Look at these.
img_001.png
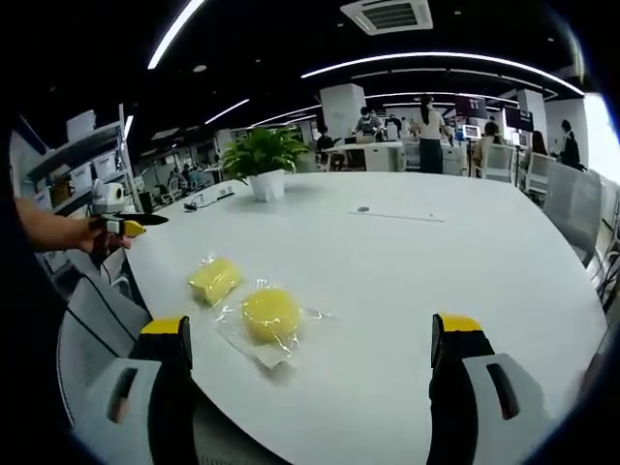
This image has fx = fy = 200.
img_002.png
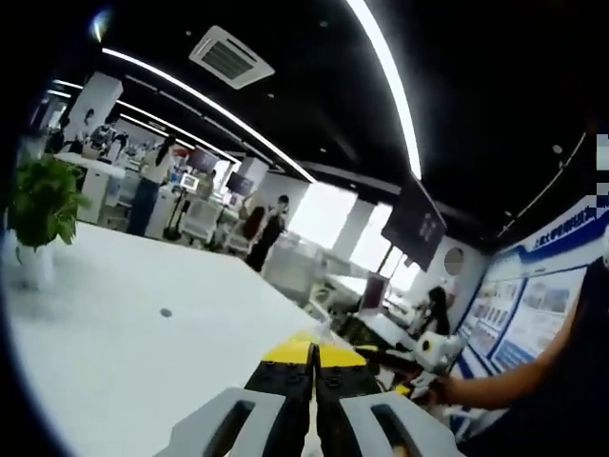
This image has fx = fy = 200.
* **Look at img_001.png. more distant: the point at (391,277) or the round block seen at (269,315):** The point at (391,277)
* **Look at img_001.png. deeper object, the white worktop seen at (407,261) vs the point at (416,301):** The white worktop seen at (407,261)
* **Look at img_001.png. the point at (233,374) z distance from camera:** 7.8 in
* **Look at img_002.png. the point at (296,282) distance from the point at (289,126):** 125.8 in
